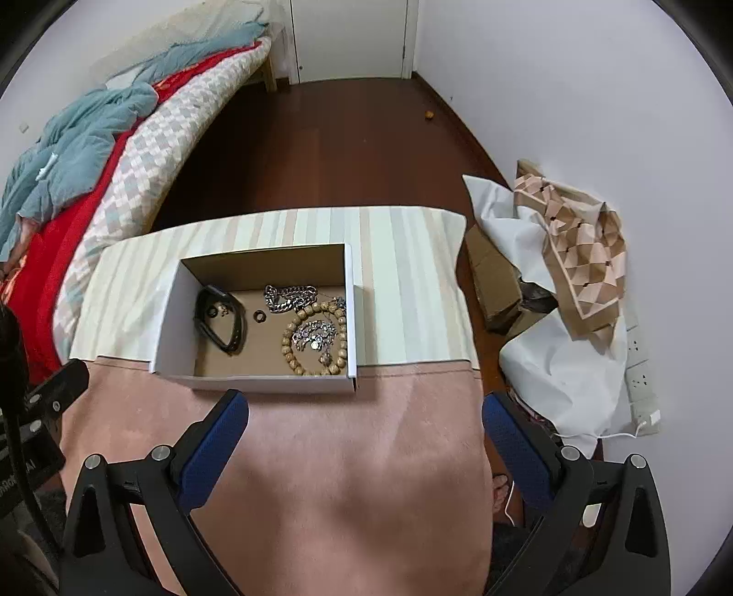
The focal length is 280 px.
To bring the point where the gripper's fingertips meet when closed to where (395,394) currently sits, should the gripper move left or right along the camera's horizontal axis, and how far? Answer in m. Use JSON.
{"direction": "right", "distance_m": 0.029}

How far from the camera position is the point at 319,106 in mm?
1364

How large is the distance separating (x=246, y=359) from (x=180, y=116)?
78.0 centimetres

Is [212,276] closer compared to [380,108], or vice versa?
[212,276]

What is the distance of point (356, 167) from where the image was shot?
42.18 inches

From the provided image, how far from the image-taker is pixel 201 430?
0.254ft

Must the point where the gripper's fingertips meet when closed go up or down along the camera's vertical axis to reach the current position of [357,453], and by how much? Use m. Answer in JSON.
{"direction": "down", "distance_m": 0.092}

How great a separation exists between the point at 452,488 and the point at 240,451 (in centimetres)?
20.6

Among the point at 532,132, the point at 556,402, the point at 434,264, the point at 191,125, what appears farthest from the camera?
the point at 532,132

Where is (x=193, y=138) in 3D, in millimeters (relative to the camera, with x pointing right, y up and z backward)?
(-466, 474, -558)

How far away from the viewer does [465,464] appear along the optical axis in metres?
0.230

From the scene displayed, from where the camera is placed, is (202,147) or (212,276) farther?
(202,147)

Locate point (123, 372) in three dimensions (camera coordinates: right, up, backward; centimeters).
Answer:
(-30.4, -7.6, -25.5)

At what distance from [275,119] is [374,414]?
1672mm

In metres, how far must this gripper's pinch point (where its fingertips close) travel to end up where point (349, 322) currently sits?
0.090

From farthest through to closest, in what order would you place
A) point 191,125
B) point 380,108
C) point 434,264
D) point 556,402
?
point 380,108, point 191,125, point 556,402, point 434,264

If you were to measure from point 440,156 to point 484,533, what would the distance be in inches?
52.68

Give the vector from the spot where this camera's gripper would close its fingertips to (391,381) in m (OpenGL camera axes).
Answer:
(0.025, -0.030, -0.136)

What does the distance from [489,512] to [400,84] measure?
7.624ft

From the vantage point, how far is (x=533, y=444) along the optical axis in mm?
70

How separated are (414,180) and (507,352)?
2.512 ft

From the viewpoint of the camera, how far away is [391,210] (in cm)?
36.1

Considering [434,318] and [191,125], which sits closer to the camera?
[434,318]

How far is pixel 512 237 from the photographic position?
2.021ft

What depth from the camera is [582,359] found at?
20.44 inches

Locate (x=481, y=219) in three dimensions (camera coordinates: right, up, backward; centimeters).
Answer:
(31.2, 24.6, -68.1)

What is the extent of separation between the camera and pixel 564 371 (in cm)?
53.2
